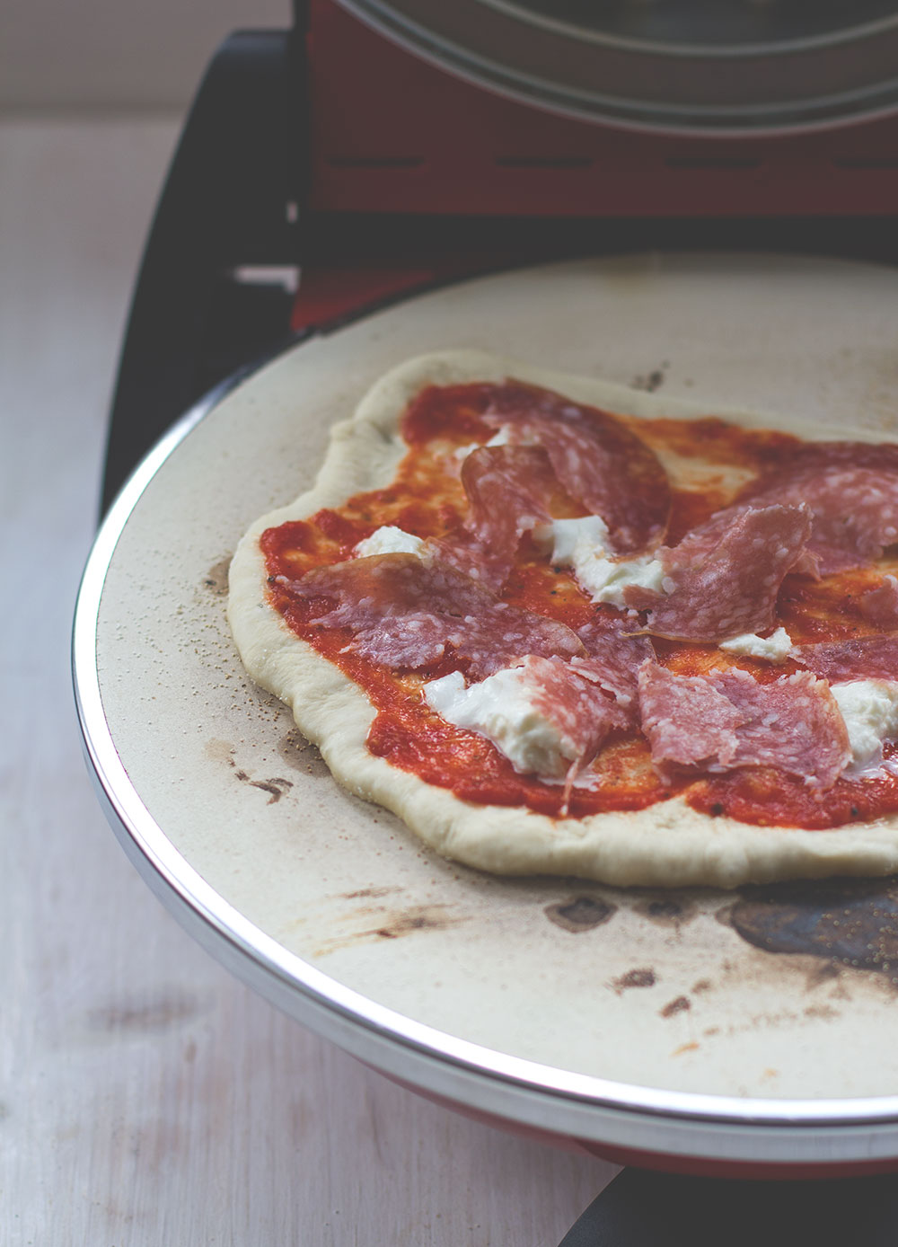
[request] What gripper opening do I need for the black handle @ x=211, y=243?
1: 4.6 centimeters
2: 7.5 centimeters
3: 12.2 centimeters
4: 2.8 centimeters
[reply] 1
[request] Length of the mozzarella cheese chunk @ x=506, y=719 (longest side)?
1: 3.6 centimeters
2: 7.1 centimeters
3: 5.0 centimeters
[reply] 1
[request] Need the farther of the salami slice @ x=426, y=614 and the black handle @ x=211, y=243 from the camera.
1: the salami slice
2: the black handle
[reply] 2
